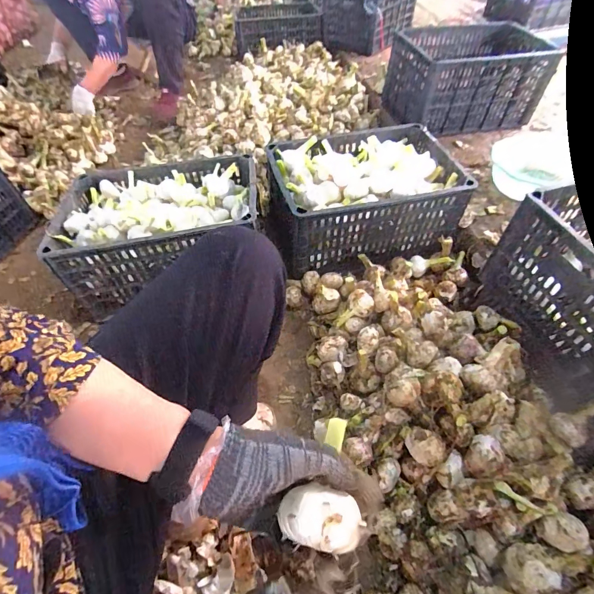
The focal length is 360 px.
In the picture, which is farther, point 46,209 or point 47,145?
point 47,145

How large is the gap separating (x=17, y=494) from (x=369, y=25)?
2.092 m

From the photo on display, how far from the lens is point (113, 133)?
4.717 feet

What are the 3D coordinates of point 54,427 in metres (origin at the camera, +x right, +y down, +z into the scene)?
(-0.170, 0.092, 0.251)

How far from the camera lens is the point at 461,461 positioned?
56.1 cm

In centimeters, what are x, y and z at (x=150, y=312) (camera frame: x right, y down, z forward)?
(-15.8, 1.7, 38.4)

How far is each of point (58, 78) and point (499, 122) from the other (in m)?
1.922

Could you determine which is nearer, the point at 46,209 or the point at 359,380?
the point at 359,380

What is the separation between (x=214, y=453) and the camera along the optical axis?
25.6 centimetres

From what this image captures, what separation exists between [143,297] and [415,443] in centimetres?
45.1

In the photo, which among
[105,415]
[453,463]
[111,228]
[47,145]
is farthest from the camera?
[47,145]

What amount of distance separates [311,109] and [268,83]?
23.0 cm

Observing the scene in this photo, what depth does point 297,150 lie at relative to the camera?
86.7cm

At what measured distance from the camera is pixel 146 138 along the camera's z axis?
144.2cm

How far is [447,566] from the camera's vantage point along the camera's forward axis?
1.648ft

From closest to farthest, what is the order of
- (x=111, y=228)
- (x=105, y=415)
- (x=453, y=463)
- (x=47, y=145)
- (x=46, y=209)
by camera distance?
(x=105, y=415) < (x=453, y=463) < (x=111, y=228) < (x=46, y=209) < (x=47, y=145)

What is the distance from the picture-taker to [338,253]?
0.878 m

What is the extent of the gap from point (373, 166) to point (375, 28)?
1269mm

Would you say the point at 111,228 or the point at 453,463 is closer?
the point at 453,463

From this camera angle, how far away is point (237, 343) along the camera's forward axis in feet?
1.283

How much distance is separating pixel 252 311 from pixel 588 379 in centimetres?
60.4

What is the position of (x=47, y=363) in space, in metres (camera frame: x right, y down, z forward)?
(-0.174, 0.046, 0.250)

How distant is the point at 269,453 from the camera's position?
256 mm
